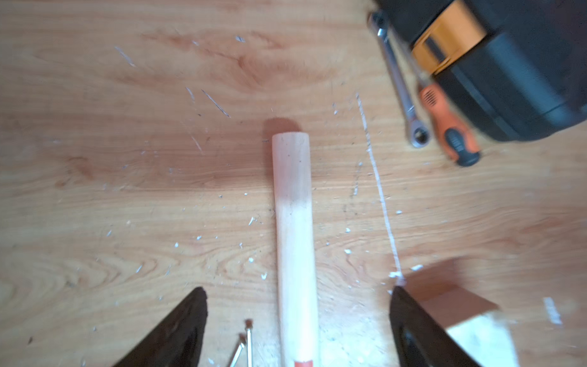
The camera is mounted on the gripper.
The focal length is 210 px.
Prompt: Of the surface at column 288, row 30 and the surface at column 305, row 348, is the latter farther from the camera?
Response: no

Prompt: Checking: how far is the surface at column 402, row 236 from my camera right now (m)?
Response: Roughly 0.207 m.

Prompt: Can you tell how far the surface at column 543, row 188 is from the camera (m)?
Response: I'd estimate 0.226 m.

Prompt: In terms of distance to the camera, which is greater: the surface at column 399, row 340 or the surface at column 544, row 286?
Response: I'd go with the surface at column 544, row 286.

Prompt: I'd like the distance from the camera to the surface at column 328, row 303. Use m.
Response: Close to 0.196 m.

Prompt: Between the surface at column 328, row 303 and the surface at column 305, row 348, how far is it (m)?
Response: Approximately 0.039 m.

